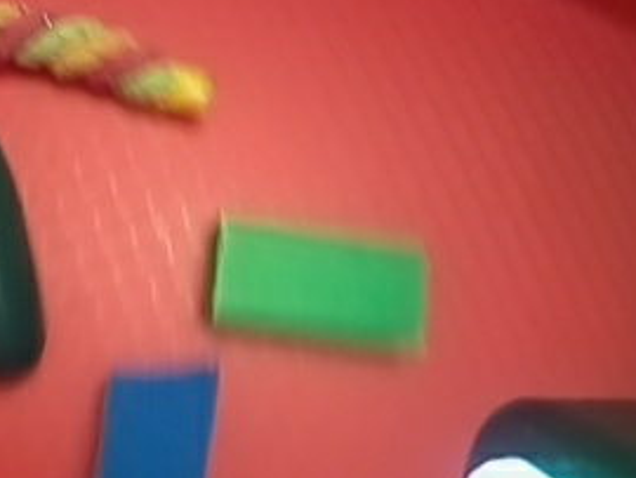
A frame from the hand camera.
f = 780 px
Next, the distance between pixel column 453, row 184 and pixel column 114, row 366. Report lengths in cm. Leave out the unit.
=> 12
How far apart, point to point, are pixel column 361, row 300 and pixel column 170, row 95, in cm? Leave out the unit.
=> 8
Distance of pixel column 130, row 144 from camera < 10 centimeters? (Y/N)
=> N.
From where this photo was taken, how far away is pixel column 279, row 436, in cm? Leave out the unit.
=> 23
